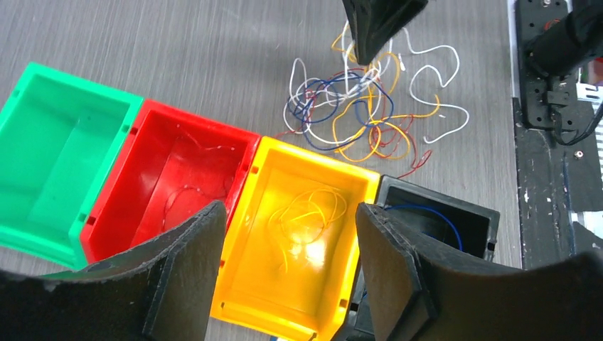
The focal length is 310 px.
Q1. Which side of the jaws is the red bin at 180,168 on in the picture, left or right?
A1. left

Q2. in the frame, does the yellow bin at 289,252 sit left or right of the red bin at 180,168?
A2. right

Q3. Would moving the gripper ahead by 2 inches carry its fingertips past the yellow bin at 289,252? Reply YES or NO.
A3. NO

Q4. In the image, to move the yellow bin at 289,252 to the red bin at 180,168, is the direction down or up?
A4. up

